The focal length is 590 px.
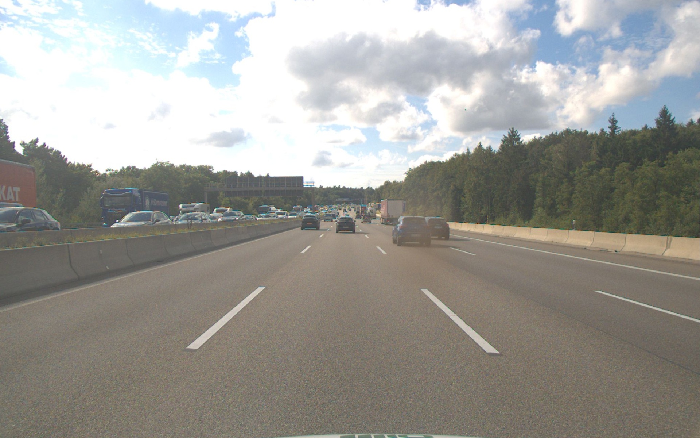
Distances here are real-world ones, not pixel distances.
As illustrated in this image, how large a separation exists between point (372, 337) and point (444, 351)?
1.12 meters

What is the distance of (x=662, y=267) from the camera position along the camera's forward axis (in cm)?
1848

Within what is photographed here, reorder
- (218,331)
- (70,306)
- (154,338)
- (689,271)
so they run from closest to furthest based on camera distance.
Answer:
(154,338) → (218,331) → (70,306) → (689,271)

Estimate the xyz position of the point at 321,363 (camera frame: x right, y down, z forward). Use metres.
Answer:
(-0.37, 1.48, 6.20)

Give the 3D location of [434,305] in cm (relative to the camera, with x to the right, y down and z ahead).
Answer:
(139, 150, 1035)

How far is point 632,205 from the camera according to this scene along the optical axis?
78.2m

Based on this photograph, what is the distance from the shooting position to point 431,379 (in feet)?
18.2

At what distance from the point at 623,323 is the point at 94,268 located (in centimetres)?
1178

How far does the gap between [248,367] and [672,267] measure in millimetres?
16509

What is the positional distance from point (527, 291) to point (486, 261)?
855cm

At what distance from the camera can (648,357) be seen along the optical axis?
6506mm

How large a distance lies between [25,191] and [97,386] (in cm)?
2886

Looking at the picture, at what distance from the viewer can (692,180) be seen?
3005 inches

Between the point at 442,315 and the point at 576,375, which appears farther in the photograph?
the point at 442,315

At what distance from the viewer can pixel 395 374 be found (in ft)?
19.2

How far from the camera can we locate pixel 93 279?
13.9m

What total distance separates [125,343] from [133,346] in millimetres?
187

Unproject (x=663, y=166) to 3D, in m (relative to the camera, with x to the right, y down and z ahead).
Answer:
(41.76, -6.34, 79.94)

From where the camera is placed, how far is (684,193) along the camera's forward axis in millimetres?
68682

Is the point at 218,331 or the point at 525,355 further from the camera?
the point at 218,331

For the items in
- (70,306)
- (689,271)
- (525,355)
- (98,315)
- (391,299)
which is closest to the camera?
(525,355)

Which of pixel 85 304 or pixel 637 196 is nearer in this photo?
pixel 85 304

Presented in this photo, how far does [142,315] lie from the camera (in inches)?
356
